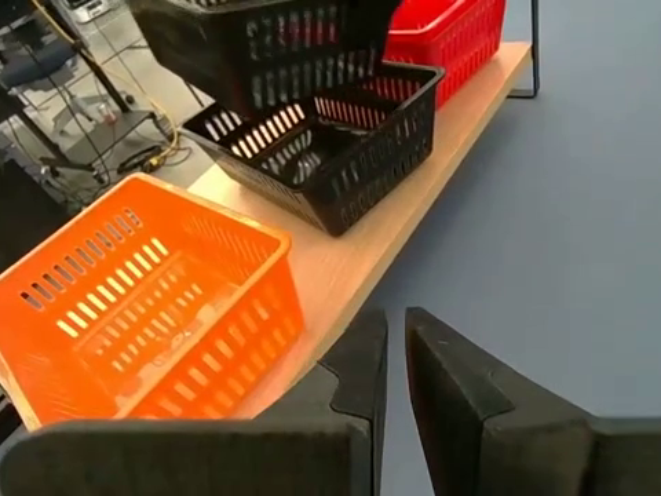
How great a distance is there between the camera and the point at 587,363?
212 millimetres

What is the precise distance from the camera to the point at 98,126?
10.272 ft

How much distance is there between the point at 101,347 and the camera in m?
0.270

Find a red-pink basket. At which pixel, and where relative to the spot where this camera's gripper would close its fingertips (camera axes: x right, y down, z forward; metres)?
(452, 33), offset (0.067, -0.165, 0.189)

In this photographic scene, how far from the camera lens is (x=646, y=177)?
0.913 ft

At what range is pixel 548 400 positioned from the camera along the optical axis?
60 mm

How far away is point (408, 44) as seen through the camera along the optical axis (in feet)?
0.930

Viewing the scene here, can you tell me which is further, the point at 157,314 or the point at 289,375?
the point at 157,314

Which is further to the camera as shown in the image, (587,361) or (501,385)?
(587,361)

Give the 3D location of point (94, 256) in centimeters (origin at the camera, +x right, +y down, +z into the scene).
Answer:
(-14.1, 0.5, 27.4)

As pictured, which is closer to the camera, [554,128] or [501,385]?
[501,385]

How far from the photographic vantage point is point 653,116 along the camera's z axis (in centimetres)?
31.5

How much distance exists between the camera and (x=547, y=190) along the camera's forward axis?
300 mm

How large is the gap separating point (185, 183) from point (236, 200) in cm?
224.1

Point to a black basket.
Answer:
[321,157]

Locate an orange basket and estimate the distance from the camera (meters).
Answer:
(145, 317), 0.279 meters

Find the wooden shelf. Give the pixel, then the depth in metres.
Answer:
[378,236], 0.256 metres

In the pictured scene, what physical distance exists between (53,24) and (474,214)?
2.997 m

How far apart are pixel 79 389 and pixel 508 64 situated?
35.9 centimetres

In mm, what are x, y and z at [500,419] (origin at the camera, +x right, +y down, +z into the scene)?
(22, 22, 55)
